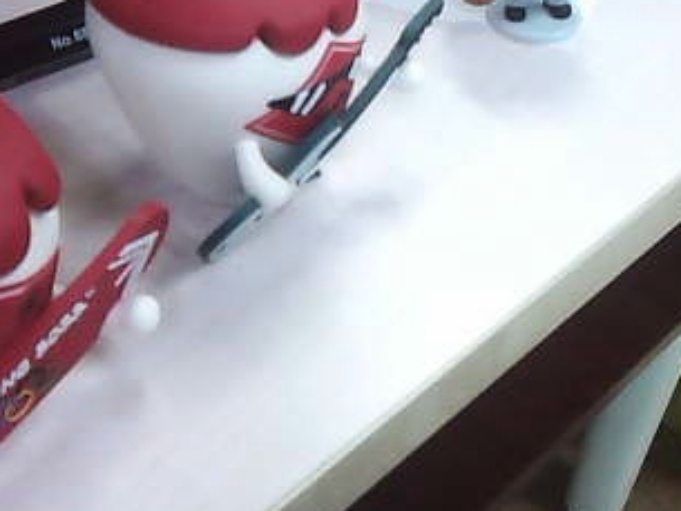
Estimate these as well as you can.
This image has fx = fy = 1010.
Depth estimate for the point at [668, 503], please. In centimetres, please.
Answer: 103.2 cm
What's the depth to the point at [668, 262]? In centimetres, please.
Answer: 38.5 cm
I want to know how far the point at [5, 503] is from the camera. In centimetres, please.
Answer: 20.9 cm
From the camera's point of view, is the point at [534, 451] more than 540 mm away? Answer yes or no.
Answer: no
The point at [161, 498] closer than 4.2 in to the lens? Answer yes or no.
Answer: no
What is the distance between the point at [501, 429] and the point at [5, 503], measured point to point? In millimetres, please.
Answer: 166 mm
